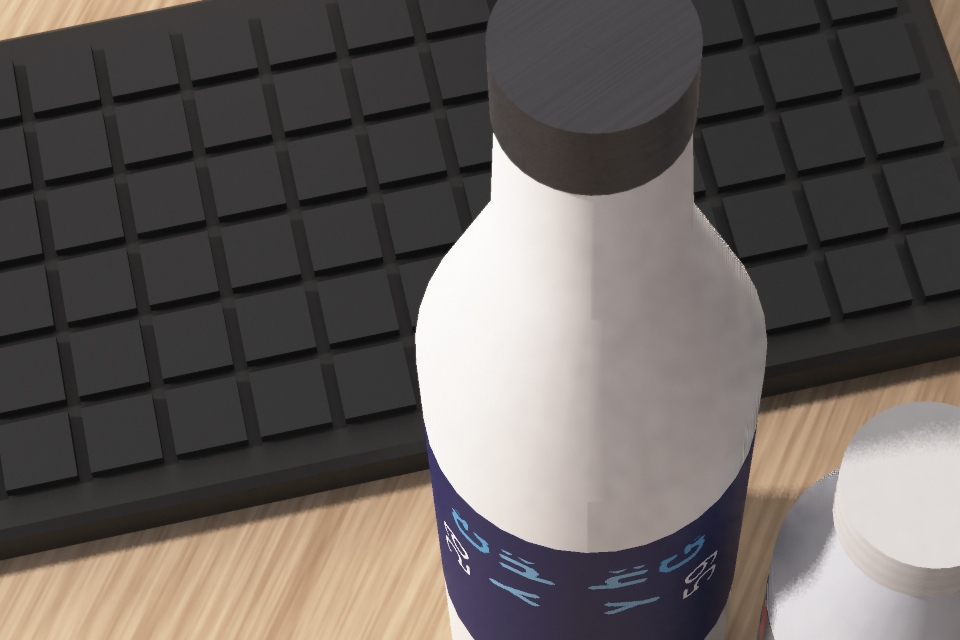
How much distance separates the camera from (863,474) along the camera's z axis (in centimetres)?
42.0

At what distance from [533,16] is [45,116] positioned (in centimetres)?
27.4

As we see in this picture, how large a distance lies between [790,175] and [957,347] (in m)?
0.06

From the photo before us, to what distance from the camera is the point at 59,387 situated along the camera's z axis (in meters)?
0.57

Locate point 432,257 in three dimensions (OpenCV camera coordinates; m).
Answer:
(-0.011, -0.014, 0.582)

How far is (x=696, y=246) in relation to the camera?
39.8 centimetres

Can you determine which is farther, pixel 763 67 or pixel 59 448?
pixel 763 67

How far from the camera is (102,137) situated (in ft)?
1.95

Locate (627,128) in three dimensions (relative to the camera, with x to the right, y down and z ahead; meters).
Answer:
(0.020, -0.026, 0.343)

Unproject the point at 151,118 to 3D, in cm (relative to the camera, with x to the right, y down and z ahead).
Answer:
(-7.7, -4.7, 59.8)

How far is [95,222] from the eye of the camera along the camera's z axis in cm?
58.5

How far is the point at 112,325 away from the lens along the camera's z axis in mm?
573

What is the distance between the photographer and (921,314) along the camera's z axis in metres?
0.57

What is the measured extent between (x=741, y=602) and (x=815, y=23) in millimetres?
142

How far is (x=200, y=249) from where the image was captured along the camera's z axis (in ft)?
1.91

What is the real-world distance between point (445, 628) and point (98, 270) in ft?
0.38

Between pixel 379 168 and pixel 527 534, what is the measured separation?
171 millimetres

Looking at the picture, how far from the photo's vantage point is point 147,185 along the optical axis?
0.59m

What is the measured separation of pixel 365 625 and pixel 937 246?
0.15 meters
